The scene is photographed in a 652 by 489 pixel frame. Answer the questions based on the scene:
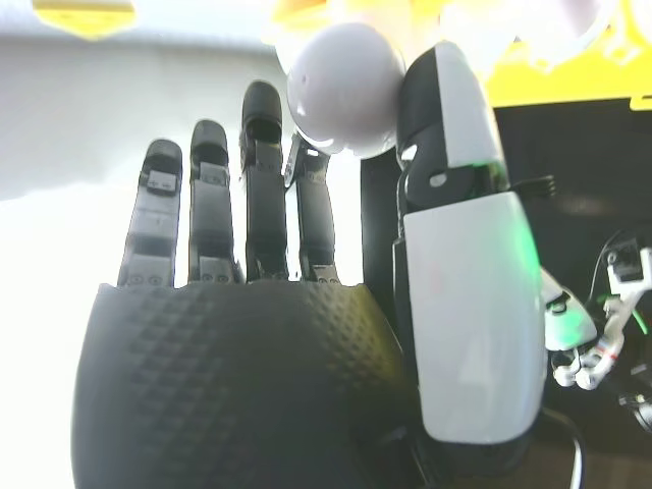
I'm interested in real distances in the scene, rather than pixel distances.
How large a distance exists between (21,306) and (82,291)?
0.046 metres

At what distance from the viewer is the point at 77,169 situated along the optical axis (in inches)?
11.08

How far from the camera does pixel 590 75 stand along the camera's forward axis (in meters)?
0.216

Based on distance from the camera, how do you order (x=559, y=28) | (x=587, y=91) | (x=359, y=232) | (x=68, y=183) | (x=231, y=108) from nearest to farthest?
(x=559, y=28)
(x=587, y=91)
(x=68, y=183)
(x=231, y=108)
(x=359, y=232)

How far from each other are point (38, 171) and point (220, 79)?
0.639 feet

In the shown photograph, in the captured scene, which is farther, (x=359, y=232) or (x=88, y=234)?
(x=359, y=232)

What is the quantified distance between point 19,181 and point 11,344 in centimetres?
14.4

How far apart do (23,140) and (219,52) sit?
0.192 metres

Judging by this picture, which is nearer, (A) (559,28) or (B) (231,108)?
(A) (559,28)

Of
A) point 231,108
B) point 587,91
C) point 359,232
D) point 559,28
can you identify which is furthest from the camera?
point 359,232

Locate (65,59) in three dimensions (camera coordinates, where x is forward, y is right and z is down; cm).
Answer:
(25.8, -22.2, -16.4)

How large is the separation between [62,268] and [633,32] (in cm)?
45.8

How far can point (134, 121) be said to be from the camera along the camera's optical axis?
11.96 inches

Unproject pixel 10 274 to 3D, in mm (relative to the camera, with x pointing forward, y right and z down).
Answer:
(264, -273, 18)

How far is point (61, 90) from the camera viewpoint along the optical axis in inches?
10.32

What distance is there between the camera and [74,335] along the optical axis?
0.299 metres

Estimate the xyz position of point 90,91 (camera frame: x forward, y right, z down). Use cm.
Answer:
(27.5, -21.2, -14.5)

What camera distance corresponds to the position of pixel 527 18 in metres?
0.130

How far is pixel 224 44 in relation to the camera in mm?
301

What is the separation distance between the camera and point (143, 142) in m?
0.311

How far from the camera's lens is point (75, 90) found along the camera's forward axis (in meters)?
0.269

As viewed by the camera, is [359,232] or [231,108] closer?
[231,108]

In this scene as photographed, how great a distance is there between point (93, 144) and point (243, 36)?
168 millimetres
